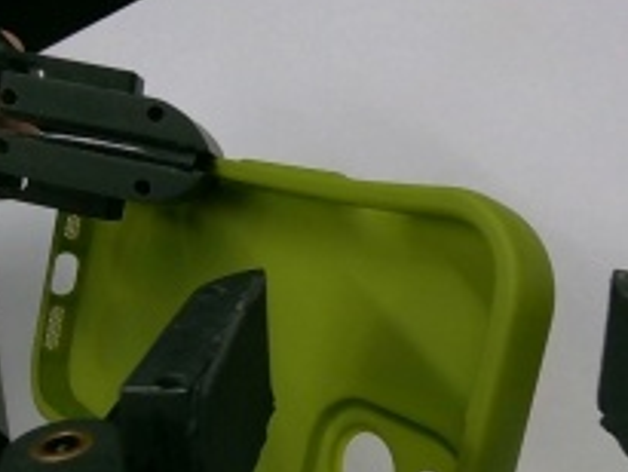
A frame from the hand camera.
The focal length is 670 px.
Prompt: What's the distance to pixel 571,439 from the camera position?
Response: 20.0 cm

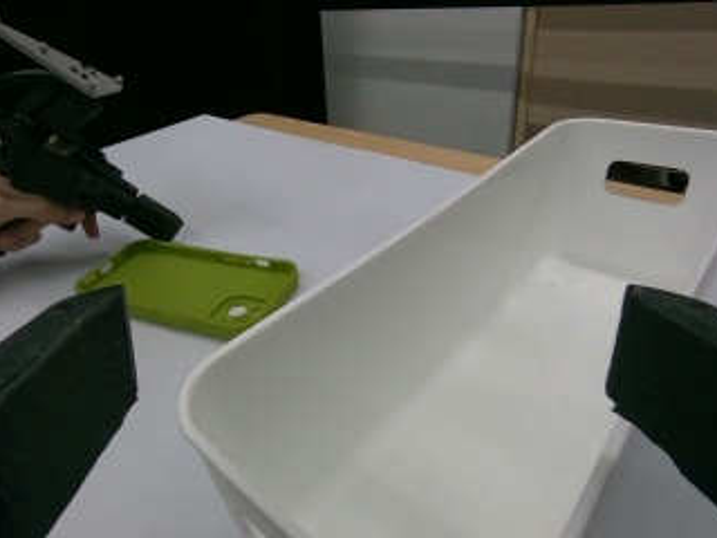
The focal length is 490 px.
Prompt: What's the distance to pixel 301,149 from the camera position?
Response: 56.5 cm

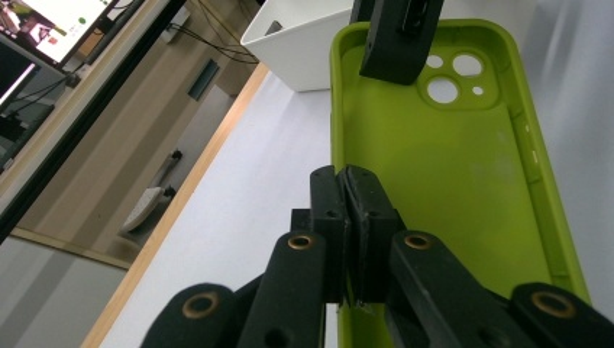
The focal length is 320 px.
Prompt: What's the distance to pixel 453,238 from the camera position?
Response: 12.6 cm

